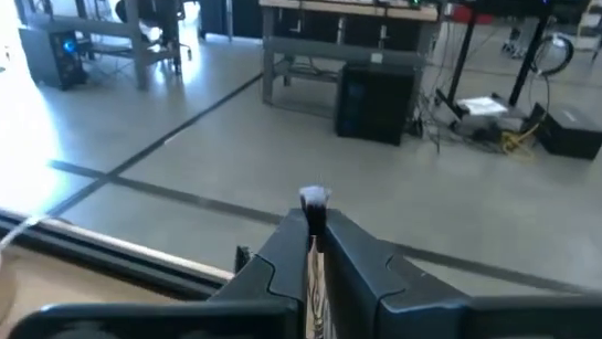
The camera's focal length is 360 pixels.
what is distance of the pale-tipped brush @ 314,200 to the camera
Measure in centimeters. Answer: Roughly 10.1 centimeters.
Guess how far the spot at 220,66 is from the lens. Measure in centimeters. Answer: I'd estimate 389.6 centimeters.
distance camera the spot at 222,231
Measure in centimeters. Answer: 162.5 centimeters or so.
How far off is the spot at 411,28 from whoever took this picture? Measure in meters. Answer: It's 2.605 meters away.
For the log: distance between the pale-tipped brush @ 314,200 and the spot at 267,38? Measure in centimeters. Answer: I'd say 300.2 centimeters.
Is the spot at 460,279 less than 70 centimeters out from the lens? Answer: No.
